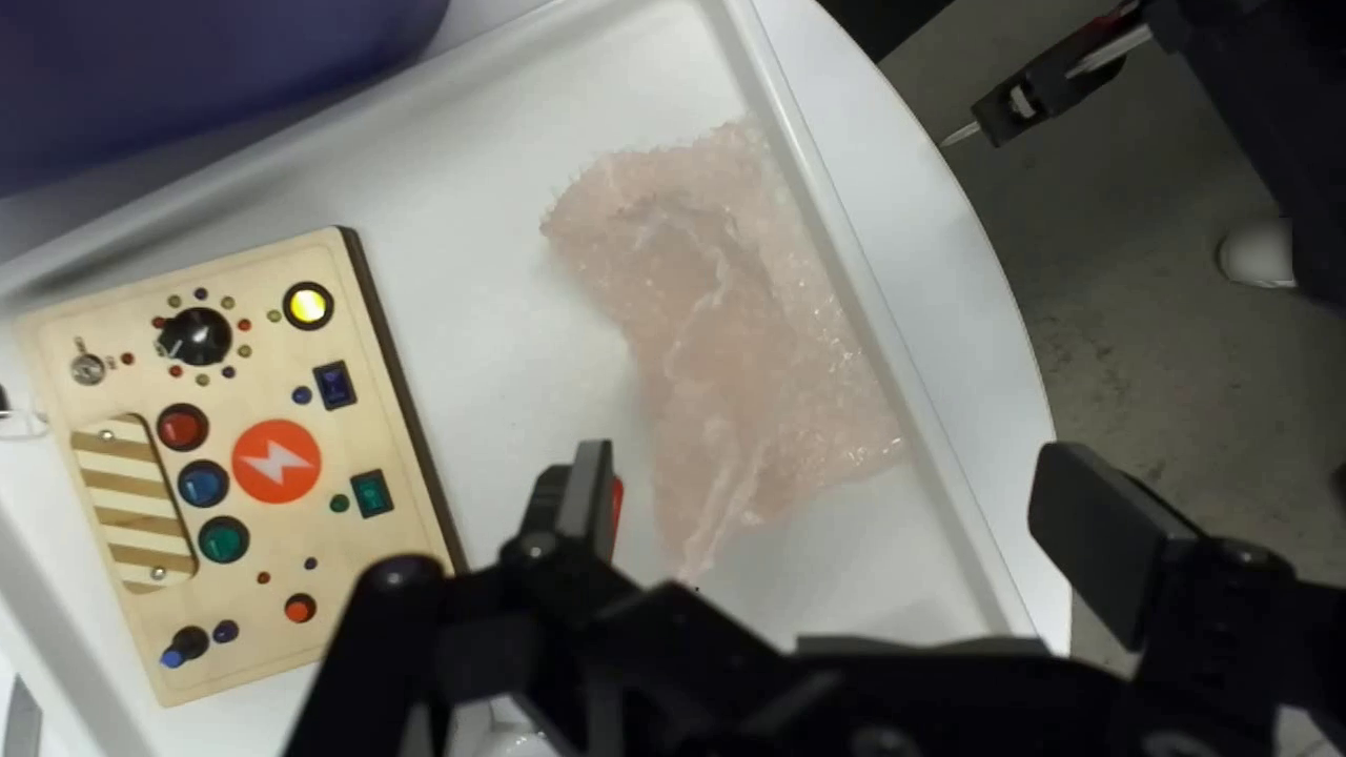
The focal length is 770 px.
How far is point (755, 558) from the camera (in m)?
0.412
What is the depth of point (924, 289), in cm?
41.4
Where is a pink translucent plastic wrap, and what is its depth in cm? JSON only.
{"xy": [736, 347], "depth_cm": 40.0}
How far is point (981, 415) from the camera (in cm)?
42.1
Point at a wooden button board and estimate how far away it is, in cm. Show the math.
Position in the image: (241, 462)
Endpoints: (88, 515), (412, 408)
Size in the image = √((412 - 88)² + (515 - 408)²) = 341 px
True size ≈ 15.9 cm
Depth = focal length × true size / size in the image = 770 × 15.9 / 341 = 35.9 cm
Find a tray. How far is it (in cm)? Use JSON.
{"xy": [506, 126], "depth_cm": 38.7}
